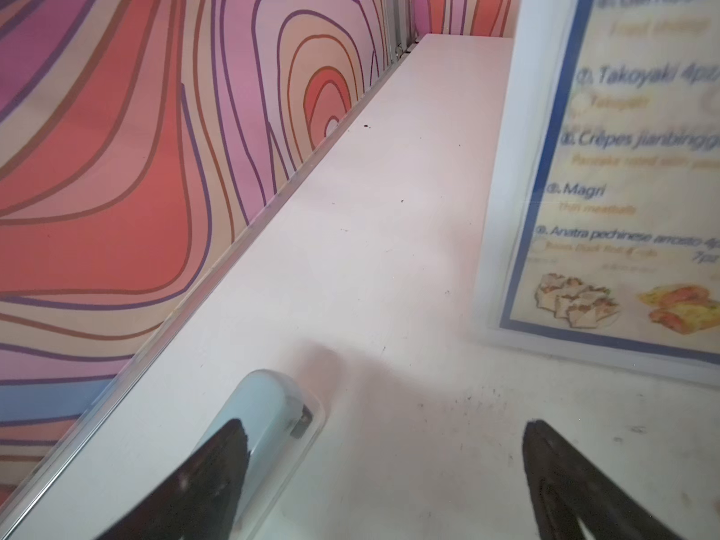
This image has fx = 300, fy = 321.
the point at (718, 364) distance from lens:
125 mm.
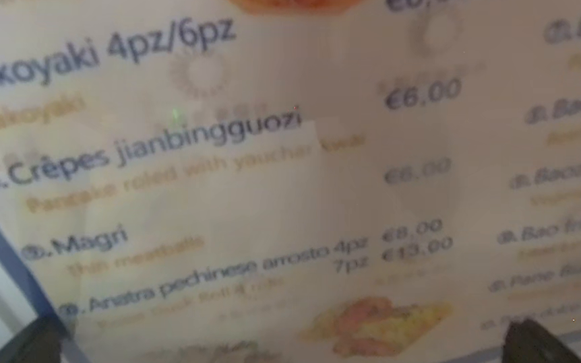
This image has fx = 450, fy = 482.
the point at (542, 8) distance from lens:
68 mm.
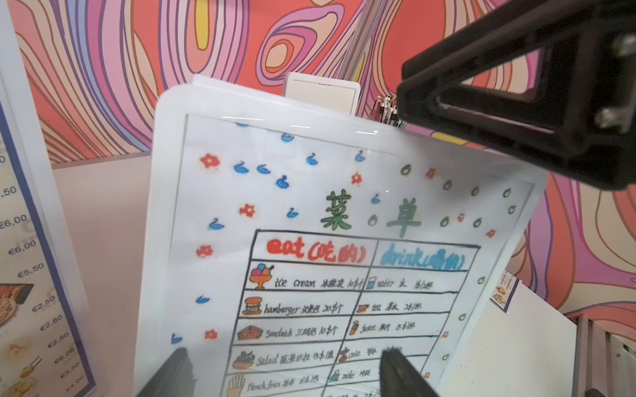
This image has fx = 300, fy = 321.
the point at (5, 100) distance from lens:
137 mm.
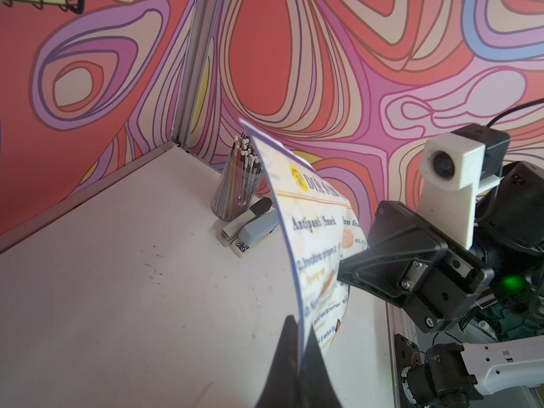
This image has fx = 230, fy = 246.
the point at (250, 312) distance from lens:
445 mm.
